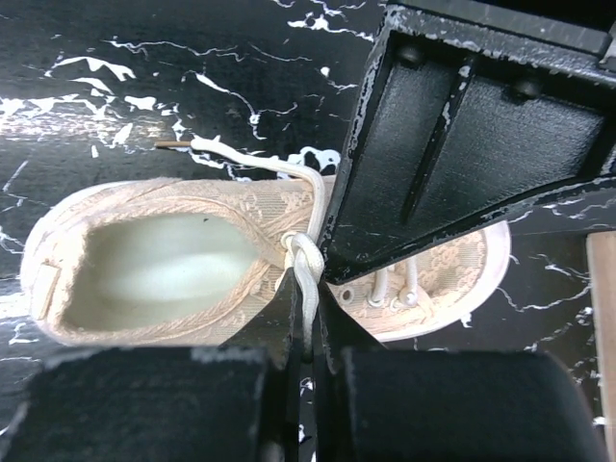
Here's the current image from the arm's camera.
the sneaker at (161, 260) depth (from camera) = 0.157 metres.
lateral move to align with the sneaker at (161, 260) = 0.061 metres left.
